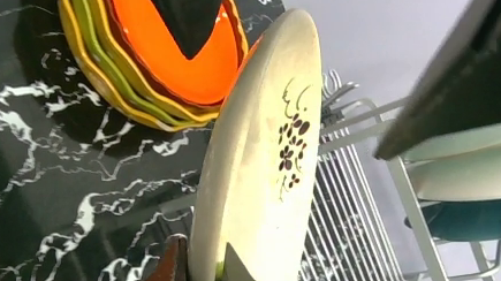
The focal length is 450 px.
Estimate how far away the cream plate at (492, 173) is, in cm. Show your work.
Physical size ≈ 2.9 cm
Endpoints: (488, 149), (497, 198)
Size in pixels = √((497 - 488)² + (198 - 149)²) = 50 px
Distance = focal length × physical size / size in pixels = 450 × 2.9 / 50 = 26.1 cm
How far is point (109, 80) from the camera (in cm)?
35.7
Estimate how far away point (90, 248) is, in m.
0.336
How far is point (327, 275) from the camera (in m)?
0.617
